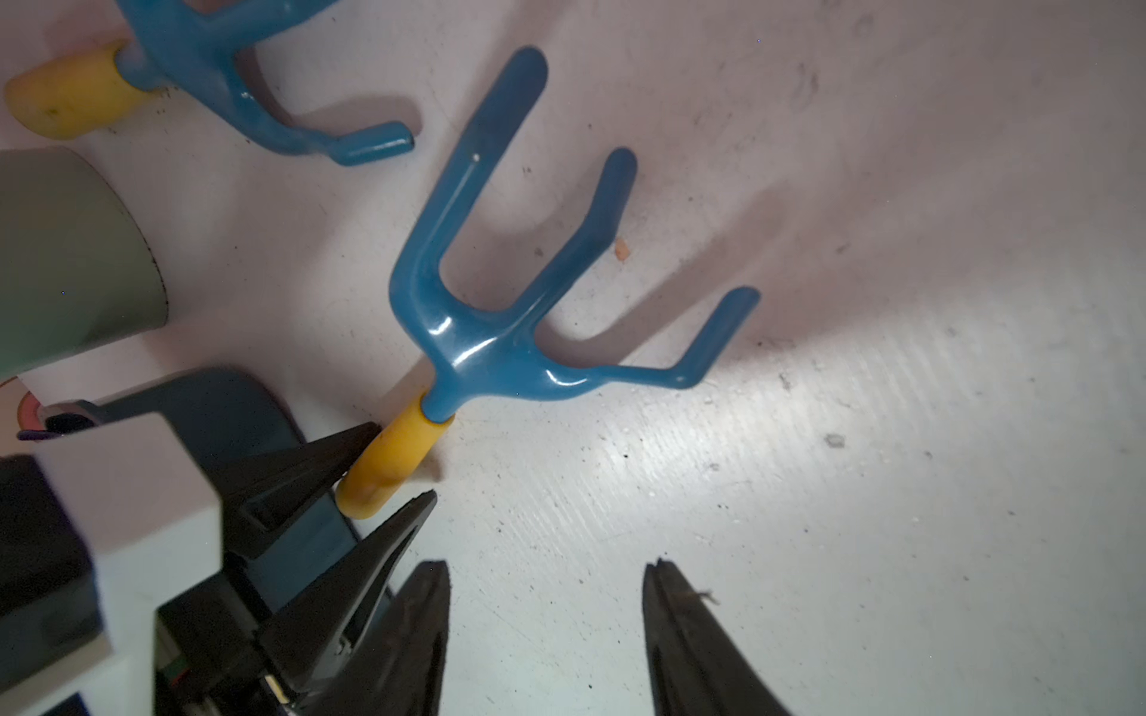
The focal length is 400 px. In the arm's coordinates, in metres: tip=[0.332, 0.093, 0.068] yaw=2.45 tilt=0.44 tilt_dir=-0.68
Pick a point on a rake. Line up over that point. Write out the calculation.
Rake: at (496, 346)
Spot straight below the gripper: (630, 438)
Offset right in the image ~ -0.041 m
Offset up in the image ~ 0.032 m
Image right, in the arm's axes = (cos(yaw), sin(yaw)) = (cos(2.45), sin(2.45)) = (-0.770, 0.638)
Image up, in the arm's axes = (-sin(yaw), cos(yaw)) = (-0.638, -0.770)
Move = offset right * image right + offset up * image up = -0.041 * (-0.770, 0.638) + 0.032 * (-0.638, -0.770) = (0.011, -0.051) m
Goal = tip + move = (0.332, 0.093) + (0.011, -0.051) = (0.343, 0.042) m
Distance to move = sqrt(0.011**2 + (-0.051)**2) = 0.052 m
Already lined up (within 0.02 m)? 0.052 >= 0.02, so no
